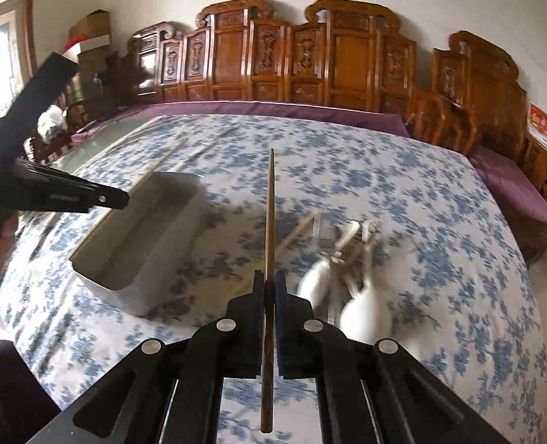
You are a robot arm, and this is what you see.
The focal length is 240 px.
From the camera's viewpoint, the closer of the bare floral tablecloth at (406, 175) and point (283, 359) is point (283, 359).
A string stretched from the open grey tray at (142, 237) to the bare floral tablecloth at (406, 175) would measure 49.5 centimeters.
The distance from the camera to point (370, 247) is 29.9 centimeters.
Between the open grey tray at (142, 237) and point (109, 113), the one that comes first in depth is the open grey tray at (142, 237).
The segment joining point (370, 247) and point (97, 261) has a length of 36.9 centimeters.
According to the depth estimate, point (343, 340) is 7.1 centimeters from the camera.
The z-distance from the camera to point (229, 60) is 118.0 centimeters.
